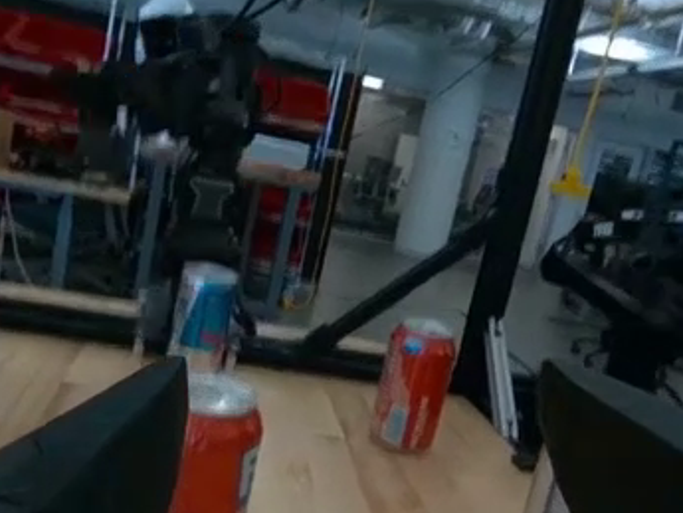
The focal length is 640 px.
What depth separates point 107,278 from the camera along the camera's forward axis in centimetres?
333.1

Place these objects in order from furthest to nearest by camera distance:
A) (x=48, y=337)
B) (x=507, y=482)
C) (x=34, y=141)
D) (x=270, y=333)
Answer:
(x=34, y=141), (x=270, y=333), (x=48, y=337), (x=507, y=482)

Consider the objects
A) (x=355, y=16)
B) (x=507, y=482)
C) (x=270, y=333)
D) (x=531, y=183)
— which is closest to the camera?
(x=507, y=482)

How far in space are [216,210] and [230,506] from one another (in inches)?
16.50

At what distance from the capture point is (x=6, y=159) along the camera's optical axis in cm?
300.8

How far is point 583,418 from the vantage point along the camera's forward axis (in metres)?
0.09

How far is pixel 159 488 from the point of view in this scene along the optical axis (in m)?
0.09

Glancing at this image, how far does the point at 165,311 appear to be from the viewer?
73.8 cm

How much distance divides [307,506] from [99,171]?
2.96 m

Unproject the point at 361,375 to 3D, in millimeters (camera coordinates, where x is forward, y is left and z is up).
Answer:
(800, -24, -149)

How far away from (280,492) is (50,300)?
45.8cm

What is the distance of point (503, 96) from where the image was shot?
4.96m

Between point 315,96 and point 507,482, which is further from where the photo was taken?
point 315,96

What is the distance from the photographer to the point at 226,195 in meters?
0.71

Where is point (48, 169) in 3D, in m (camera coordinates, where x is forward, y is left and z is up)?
(3.125, 1.449, 0.430)

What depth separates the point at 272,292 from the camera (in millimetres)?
3461

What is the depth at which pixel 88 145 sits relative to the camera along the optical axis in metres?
3.12

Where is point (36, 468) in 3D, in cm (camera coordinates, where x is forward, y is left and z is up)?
(6.3, 3.1, -2.1)

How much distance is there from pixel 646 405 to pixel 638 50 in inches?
215.82

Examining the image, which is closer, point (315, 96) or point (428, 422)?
point (428, 422)

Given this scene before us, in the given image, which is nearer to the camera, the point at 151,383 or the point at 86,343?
the point at 151,383

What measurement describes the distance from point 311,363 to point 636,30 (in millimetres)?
4974

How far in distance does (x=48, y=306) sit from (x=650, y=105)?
505.2 cm
